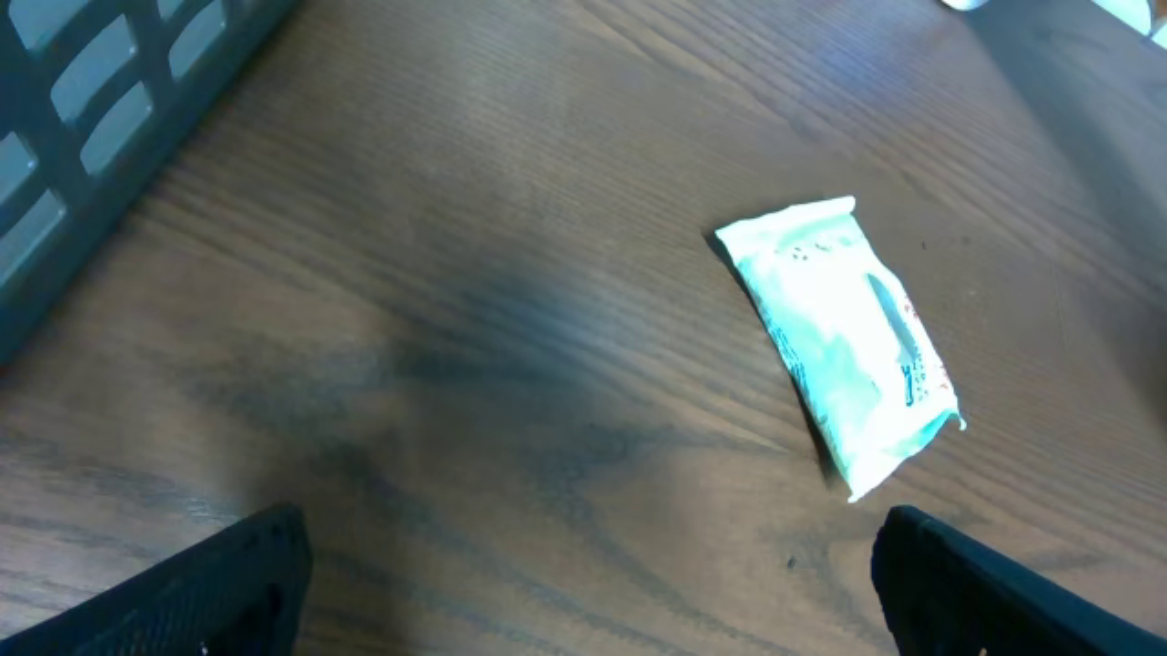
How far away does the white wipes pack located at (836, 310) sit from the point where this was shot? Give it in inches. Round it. approximately 10 in
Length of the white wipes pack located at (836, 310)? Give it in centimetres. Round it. approximately 12 cm
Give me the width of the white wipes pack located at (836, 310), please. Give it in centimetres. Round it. approximately 6 cm
